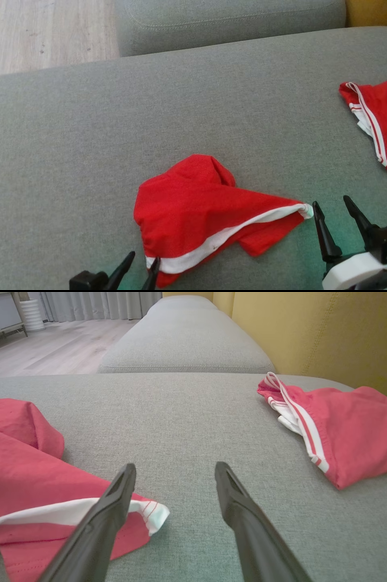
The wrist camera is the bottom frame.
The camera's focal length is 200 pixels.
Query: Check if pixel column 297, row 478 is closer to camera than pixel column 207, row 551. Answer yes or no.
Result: No.
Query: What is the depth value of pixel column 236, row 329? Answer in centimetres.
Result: Somewhere near 88.5 cm.
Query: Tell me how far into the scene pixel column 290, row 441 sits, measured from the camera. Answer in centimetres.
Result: Looks like 25.1 cm.
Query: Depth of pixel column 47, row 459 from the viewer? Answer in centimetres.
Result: Close to 15.3 cm.
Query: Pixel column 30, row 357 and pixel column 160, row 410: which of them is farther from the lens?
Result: Probably pixel column 30, row 357.
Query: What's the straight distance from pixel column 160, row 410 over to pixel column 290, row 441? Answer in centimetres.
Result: The distance is about 17.3 cm.
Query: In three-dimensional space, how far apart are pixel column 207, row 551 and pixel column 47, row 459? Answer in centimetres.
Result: 15.1 cm or so.
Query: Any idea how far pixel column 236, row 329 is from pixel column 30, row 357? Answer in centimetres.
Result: Somewhere around 189.8 cm.
